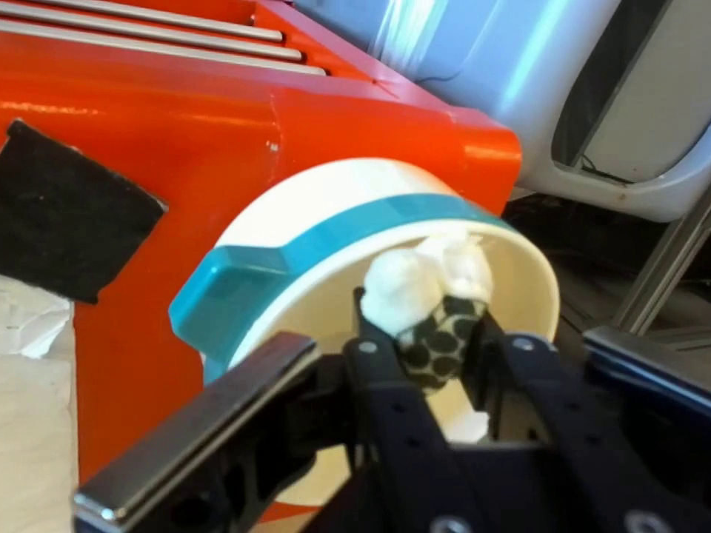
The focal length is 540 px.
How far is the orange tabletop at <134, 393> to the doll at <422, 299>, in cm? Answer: 14.8 cm
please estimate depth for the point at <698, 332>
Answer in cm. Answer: 106.8 cm
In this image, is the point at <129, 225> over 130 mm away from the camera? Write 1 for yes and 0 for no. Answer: 1
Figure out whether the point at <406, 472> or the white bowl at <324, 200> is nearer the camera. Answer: the point at <406, 472>
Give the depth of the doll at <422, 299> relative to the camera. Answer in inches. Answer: 5.5 in
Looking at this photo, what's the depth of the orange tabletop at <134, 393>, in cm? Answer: 22.5 cm
